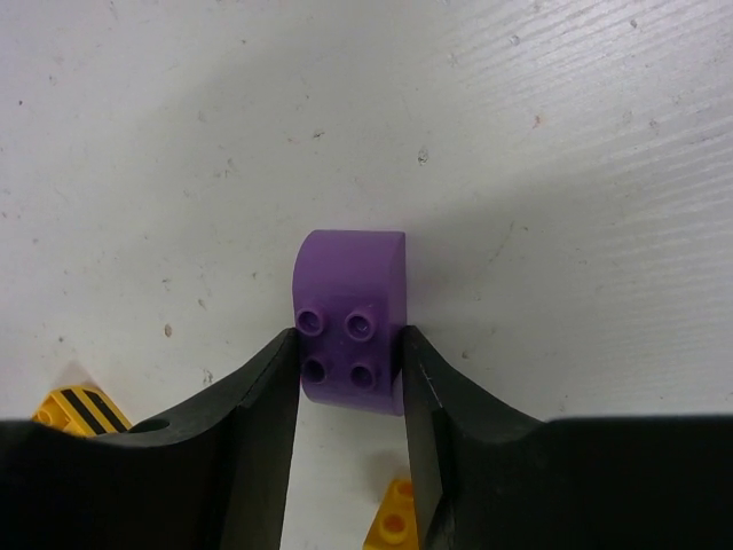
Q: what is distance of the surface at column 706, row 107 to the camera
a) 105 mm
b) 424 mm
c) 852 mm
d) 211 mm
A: a) 105 mm
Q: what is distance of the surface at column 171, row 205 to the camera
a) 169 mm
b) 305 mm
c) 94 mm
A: a) 169 mm
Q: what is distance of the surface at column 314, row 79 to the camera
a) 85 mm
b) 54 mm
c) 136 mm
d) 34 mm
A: c) 136 mm
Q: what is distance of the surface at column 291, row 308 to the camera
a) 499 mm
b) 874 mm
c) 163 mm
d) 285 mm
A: c) 163 mm
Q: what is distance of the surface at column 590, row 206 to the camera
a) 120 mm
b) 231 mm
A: a) 120 mm
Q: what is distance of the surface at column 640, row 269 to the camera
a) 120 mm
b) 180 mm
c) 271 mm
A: a) 120 mm
